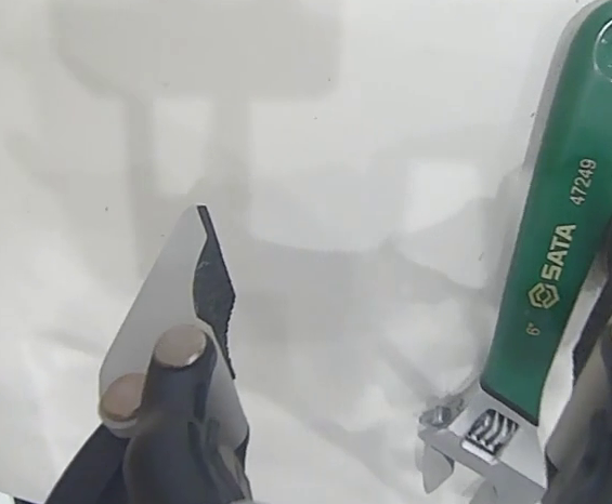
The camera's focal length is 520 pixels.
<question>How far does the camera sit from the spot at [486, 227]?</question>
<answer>133 millimetres</answer>
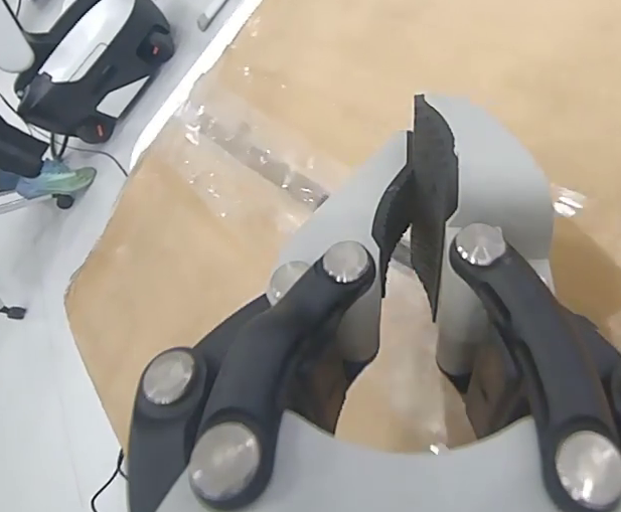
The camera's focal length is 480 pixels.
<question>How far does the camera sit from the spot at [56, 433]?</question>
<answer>1776 millimetres</answer>
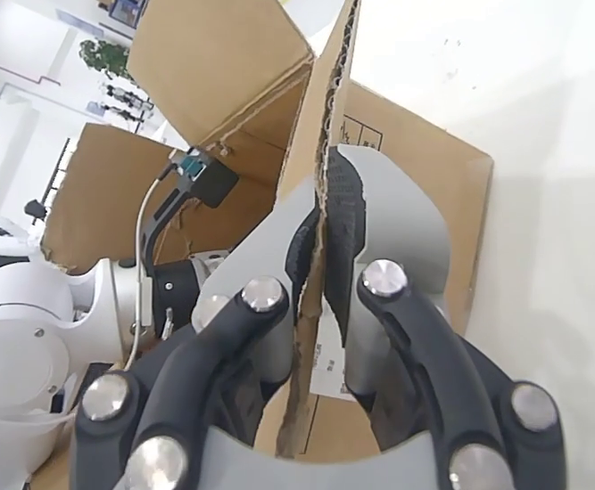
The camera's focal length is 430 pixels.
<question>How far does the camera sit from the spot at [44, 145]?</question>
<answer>7411 millimetres</answer>
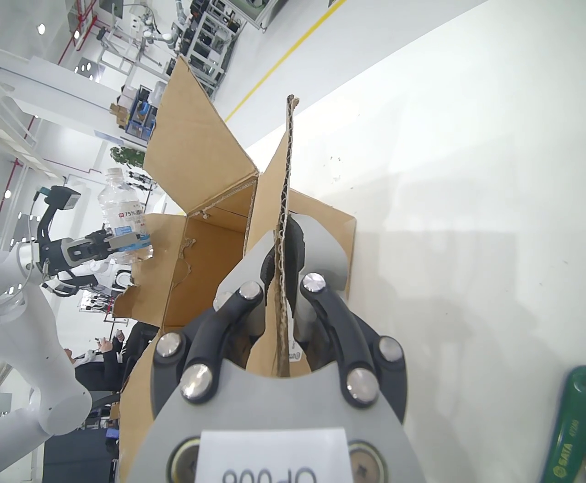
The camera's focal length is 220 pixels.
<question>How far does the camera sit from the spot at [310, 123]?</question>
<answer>453 millimetres</answer>
